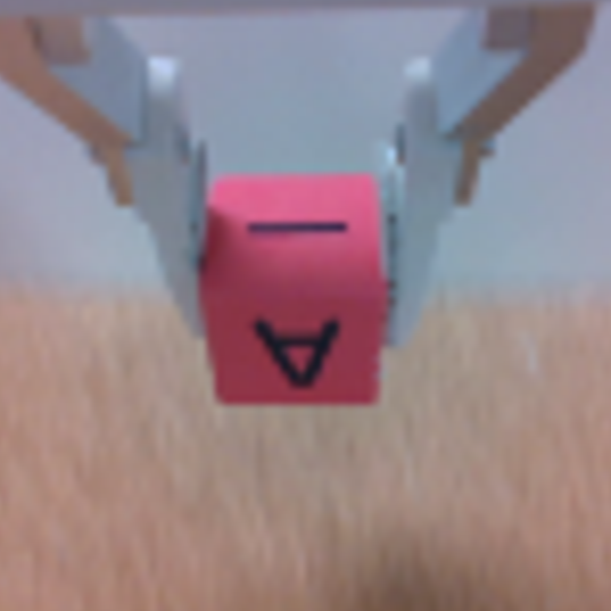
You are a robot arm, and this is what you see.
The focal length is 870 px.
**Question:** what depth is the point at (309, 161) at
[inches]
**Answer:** 14.5 inches

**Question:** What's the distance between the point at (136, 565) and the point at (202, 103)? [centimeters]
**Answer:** 18.6 centimeters

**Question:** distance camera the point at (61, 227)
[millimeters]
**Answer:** 381 millimeters

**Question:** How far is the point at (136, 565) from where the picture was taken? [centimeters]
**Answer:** 28.0 centimeters

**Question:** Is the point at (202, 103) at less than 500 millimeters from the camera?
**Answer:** Yes

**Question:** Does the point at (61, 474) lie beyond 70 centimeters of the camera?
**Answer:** No

